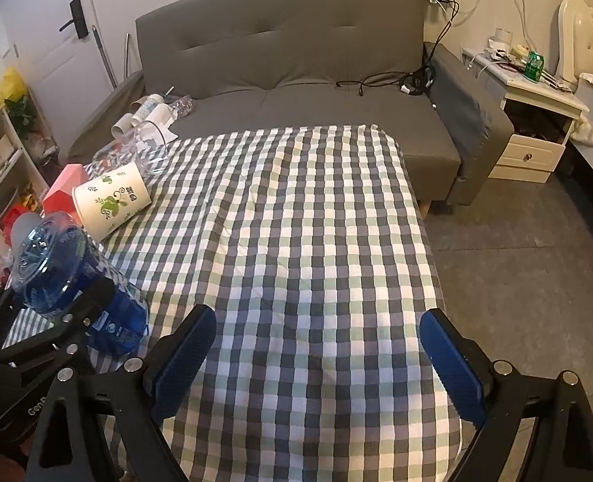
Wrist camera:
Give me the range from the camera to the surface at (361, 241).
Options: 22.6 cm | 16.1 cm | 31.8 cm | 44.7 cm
22.6 cm
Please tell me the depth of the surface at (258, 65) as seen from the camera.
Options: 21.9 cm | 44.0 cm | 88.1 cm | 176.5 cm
88.1 cm
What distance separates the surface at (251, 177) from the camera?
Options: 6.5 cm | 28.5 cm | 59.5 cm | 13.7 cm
28.5 cm
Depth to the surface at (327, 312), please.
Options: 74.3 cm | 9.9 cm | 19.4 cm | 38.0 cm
19.4 cm
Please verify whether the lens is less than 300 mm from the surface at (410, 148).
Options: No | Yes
No
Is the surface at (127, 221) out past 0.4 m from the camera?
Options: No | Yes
No
